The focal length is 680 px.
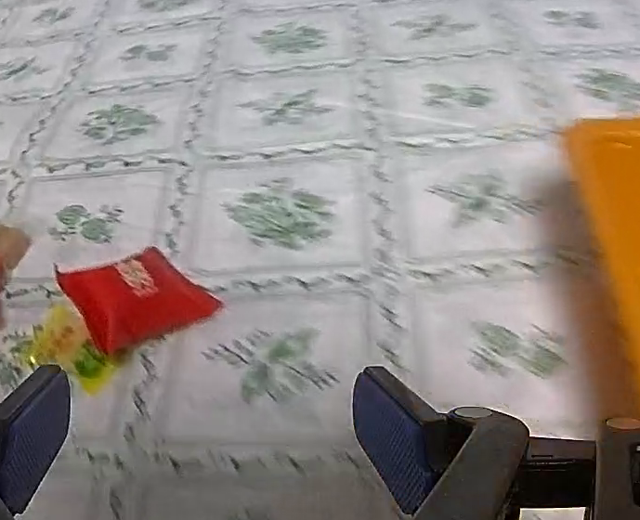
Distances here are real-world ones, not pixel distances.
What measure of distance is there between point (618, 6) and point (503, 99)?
0.548 feet

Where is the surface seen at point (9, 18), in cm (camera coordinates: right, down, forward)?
(-27.1, -21.5, 54.7)

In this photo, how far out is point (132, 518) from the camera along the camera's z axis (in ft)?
0.779

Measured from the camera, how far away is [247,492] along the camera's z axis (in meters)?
0.244

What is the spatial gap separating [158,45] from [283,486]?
0.348m

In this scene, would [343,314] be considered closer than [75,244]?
Yes

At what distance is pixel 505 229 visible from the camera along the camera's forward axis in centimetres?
32.2

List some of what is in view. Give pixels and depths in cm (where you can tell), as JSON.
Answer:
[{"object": "red pouch", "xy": [136, 296], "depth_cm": 28.0}, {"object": "yellow packet", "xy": [66, 350]}]

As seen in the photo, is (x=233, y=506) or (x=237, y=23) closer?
(x=233, y=506)

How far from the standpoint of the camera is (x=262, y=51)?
1.486ft

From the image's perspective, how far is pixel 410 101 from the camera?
0.398 m

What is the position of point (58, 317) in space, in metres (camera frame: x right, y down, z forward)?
(-0.119, 0.027, 0.304)

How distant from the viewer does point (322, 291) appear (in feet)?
1.010

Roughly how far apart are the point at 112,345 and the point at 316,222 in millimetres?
117

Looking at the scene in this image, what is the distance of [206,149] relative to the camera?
38.1cm

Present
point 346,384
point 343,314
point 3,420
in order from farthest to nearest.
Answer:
1. point 343,314
2. point 346,384
3. point 3,420

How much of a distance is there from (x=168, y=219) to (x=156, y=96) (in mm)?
122

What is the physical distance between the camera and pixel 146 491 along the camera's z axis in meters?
0.245
